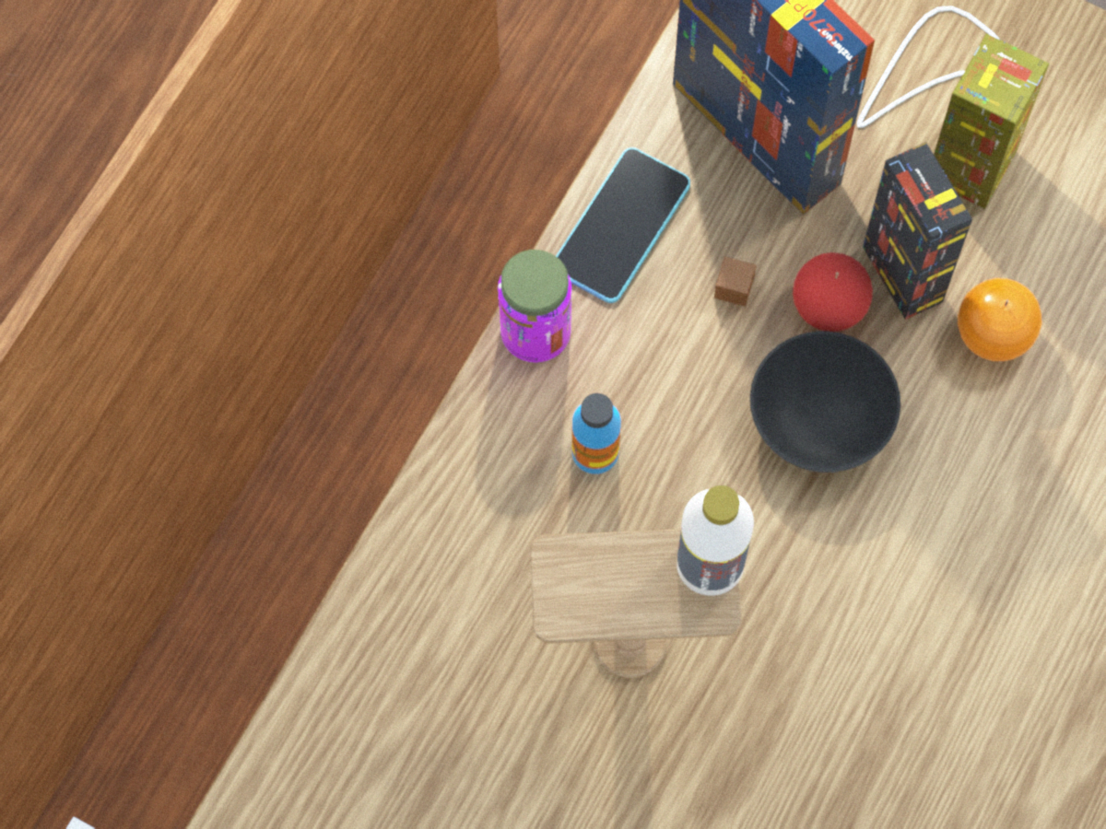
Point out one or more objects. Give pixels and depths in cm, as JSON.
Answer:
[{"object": "box", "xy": [988, 118], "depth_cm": 241.3}]

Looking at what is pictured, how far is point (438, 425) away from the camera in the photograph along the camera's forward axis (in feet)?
8.181

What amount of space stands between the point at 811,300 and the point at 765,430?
0.133 meters

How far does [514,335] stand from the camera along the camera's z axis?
8.076 ft

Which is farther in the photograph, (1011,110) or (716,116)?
(716,116)

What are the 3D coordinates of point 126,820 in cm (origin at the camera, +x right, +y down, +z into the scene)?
(-52.6, 50.1, 318.9)

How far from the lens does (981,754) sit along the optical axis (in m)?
2.379

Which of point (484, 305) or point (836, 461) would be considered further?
point (484, 305)

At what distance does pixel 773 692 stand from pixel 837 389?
30.8cm

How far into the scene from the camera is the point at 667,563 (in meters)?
2.240

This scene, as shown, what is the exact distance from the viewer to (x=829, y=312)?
247.1cm

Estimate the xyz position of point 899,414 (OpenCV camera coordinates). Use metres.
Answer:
(0.328, 0.000, 2.448)

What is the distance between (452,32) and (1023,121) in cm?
98.1

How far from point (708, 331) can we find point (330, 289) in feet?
2.862

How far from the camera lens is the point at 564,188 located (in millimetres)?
3488

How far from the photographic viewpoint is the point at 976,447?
2.484 meters

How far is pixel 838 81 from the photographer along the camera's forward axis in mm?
2319
